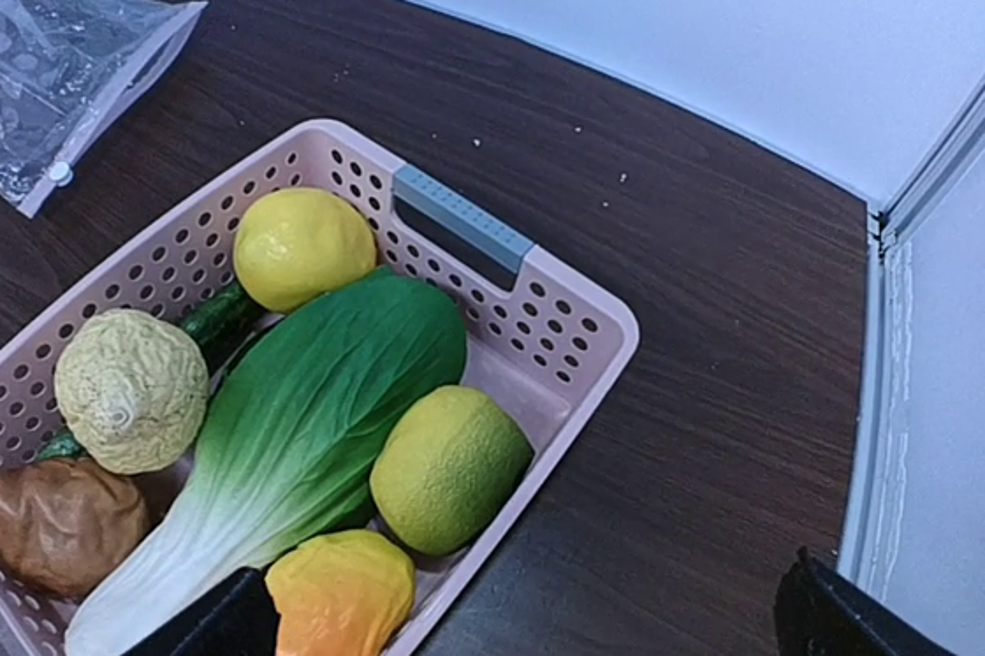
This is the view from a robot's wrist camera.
Measured from the gripper's fingertips, the farther of the green vegetable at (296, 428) and the lemon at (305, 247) is the lemon.
To reach the green vegetable, the basket at (551, 340) would have to move horizontally in the image, toward the left.
